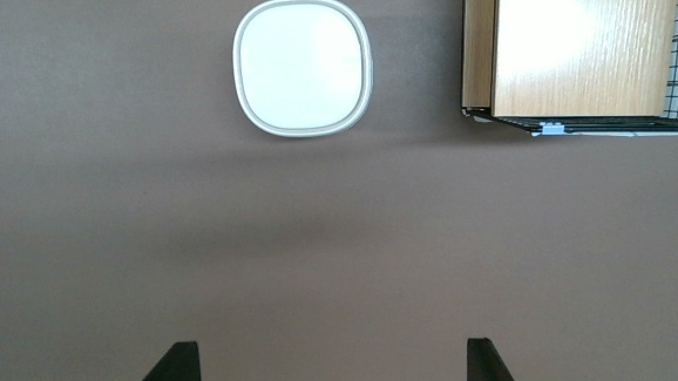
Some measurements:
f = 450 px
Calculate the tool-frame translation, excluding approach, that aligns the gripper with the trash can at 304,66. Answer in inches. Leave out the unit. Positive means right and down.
(-2, -5)
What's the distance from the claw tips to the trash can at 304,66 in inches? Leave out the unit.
13
